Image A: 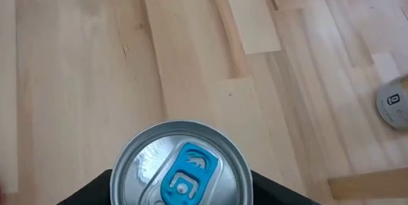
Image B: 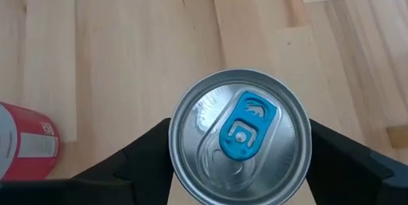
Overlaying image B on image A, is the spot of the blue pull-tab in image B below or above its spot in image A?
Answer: above
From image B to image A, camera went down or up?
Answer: up
